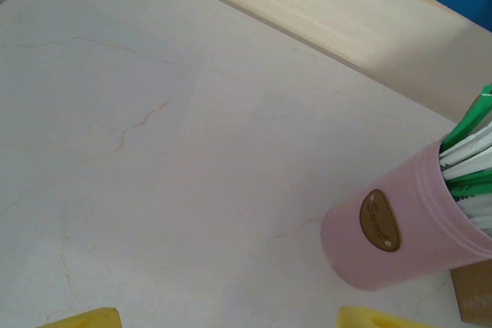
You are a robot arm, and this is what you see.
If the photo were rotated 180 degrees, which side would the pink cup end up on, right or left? left
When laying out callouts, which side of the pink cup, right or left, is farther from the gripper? right
